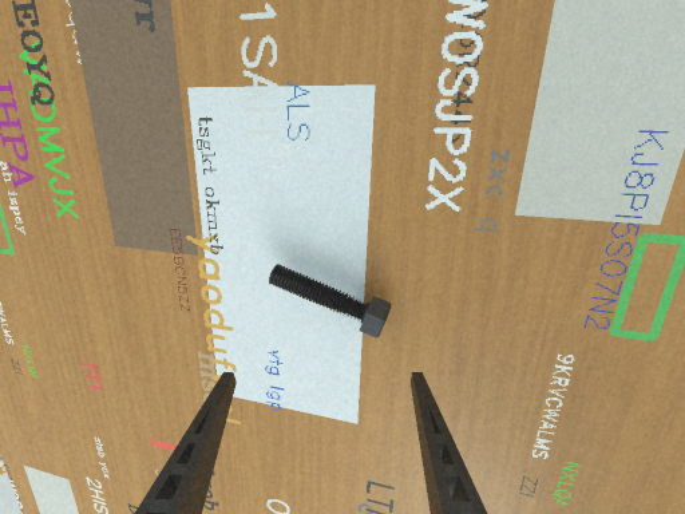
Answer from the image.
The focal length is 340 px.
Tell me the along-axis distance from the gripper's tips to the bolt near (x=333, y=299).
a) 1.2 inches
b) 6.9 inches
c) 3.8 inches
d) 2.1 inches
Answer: d
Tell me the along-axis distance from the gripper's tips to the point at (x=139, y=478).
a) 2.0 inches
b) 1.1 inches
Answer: a
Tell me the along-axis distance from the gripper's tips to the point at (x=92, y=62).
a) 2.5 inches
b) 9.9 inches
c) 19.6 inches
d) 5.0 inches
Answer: d
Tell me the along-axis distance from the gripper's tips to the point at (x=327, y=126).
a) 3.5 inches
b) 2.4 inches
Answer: a
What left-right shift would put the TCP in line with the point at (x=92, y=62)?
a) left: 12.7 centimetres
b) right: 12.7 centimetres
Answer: a
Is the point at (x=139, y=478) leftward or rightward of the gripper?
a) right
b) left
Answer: b
